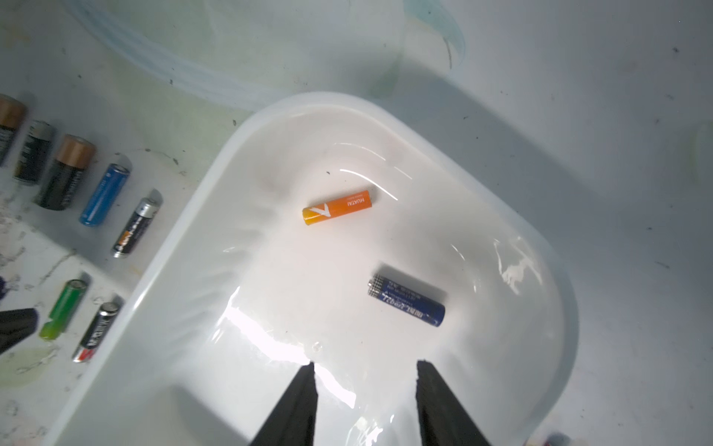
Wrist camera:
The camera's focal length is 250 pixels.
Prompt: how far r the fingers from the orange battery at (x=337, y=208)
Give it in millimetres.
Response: 88 mm

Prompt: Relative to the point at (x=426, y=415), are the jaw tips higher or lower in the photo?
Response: higher

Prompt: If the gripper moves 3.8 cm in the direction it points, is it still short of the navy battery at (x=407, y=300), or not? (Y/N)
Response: Y

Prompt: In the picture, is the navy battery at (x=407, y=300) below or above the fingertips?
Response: above

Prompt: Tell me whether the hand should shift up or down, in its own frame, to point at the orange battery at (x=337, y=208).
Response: up

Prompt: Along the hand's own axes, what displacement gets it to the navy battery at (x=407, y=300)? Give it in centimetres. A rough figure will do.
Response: right: 3 cm, down: 2 cm and forward: 6 cm

